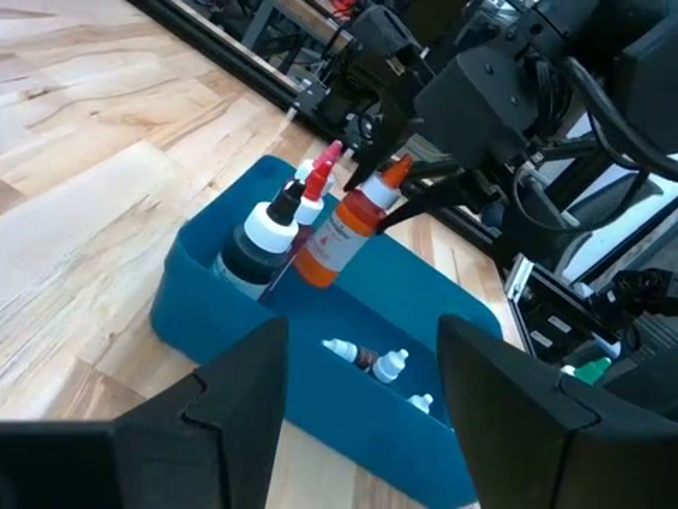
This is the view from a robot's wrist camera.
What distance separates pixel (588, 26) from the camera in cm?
22.7cm
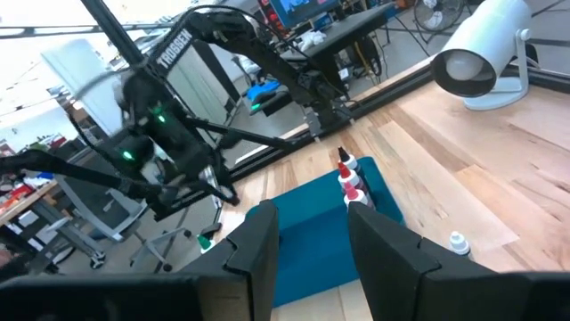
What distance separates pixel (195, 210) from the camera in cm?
312.3cm
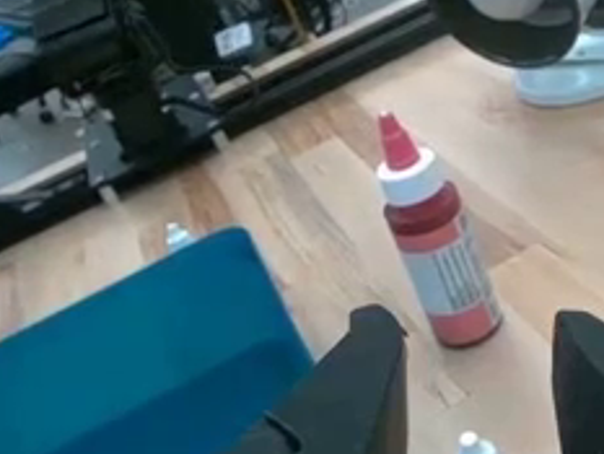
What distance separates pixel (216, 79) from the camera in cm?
86.4cm
